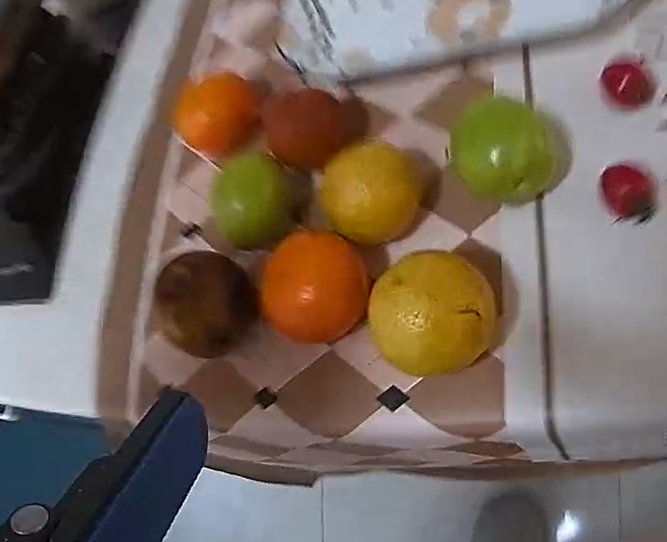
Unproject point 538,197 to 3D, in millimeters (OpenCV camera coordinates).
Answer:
(110, -39, 292)

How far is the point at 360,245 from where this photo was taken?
334 millimetres

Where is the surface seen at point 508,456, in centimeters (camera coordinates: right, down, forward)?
(8.4, 9.3, 26.6)

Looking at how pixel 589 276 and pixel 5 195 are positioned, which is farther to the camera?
pixel 5 195

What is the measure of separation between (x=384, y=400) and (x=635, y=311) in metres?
0.136

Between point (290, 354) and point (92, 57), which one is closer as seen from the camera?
point (290, 354)

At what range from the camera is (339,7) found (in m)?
0.410

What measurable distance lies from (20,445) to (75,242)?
84.7 cm

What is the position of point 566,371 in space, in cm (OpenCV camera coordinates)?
(11.0, 5.0, 25.6)

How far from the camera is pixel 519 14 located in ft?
1.084

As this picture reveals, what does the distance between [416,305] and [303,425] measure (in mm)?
107

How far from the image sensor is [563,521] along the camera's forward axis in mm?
885

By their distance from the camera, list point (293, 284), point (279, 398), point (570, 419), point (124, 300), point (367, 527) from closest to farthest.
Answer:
1. point (570, 419)
2. point (293, 284)
3. point (279, 398)
4. point (124, 300)
5. point (367, 527)

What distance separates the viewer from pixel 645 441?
0.230 meters

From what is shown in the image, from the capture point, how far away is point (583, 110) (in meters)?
0.296

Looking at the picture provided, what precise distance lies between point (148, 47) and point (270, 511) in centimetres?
97.6

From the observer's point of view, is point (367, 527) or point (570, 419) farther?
point (367, 527)

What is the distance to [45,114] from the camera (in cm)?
54.4

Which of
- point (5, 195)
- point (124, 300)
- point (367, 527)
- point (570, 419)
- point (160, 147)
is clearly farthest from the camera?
point (367, 527)

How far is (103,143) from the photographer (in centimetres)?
51.7

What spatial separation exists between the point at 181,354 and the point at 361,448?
146mm

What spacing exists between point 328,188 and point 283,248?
4.0 centimetres

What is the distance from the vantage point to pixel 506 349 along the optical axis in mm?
275
